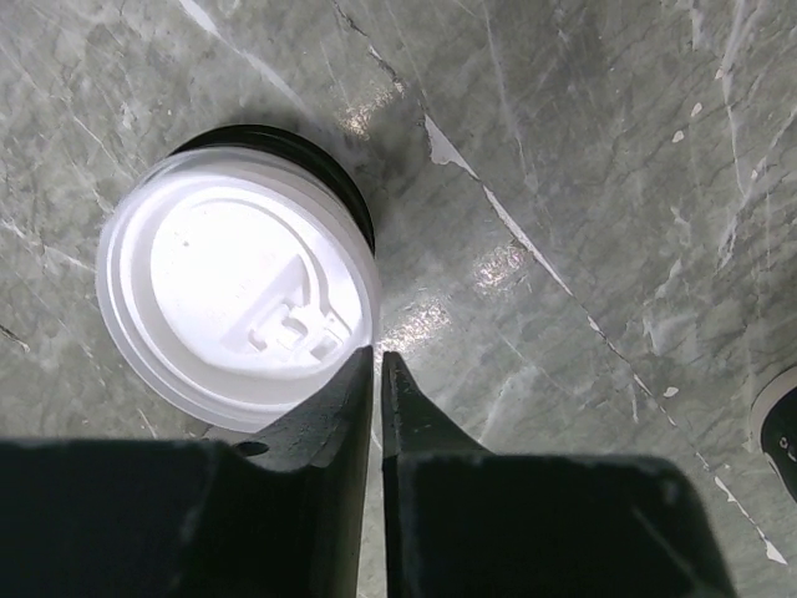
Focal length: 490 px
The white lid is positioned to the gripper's left.
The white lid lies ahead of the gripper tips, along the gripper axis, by one inch.
